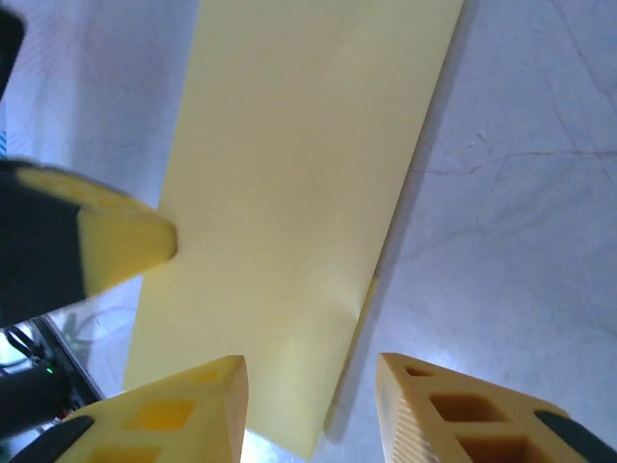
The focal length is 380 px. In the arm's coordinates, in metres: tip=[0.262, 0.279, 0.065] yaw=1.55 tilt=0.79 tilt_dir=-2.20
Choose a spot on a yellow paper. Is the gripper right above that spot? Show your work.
Yellow paper: at (307, 94)
Where the gripper would land: (410, 323)
Gap right in the image ≈ -0.044 m
Gap up in the image ≈ 0.090 m
Image right, in the arm's axes = (cos(yaw), sin(yaw)) = (cos(1.55), sin(1.55)) = (0.021, 1.000)
Image up, in the arm's axes = (-sin(yaw), cos(yaw)) = (-1.000, 0.021)
Move = gap right * image right + gap up * image up = -0.044 * (0.021, 1.000) + 0.090 * (-1.000, 0.021) = (-0.091, -0.042) m
New position = tip + move = (0.262, 0.279) + (-0.091, -0.042) = (0.171, 0.237) m
Distance to move = sqrt((-0.091)^2 + (-0.042)^2) = 0.100 m
Lined up (within 0.02 m)? 0.100 >= 0.02, so no
